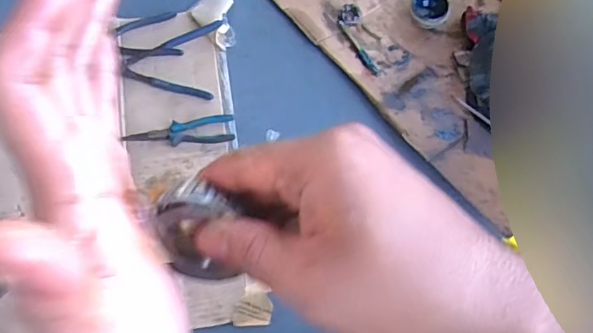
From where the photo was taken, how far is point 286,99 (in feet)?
3.068

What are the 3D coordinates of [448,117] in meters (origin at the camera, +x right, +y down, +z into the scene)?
(0.268, -0.086, 0.904)

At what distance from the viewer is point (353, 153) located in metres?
0.193

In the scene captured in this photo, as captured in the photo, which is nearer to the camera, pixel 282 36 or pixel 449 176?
pixel 449 176

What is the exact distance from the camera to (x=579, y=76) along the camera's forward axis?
3.071ft

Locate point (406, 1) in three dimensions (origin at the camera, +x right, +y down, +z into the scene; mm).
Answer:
(220, -330, 1028)

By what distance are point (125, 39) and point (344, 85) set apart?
0.418 meters

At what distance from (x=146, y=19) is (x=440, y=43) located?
56.7 centimetres

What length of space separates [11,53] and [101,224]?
64 mm

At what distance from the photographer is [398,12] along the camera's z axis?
100.5cm

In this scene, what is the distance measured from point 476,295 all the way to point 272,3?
910 millimetres

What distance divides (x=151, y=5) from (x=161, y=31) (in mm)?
79

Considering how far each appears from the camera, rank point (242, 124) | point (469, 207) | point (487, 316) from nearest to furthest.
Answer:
point (487, 316)
point (469, 207)
point (242, 124)

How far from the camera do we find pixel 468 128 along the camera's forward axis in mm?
892

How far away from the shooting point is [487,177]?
2.890 ft

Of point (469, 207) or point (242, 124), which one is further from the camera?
point (242, 124)

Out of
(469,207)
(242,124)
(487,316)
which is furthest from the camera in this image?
(242,124)

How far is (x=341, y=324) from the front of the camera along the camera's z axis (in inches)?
7.49

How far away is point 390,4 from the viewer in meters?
1.022

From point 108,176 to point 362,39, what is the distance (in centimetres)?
83.6

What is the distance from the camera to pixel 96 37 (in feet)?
0.746

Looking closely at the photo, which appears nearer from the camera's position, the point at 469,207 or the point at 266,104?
the point at 469,207

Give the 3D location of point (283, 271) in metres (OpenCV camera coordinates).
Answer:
(-0.005, 0.040, 0.195)
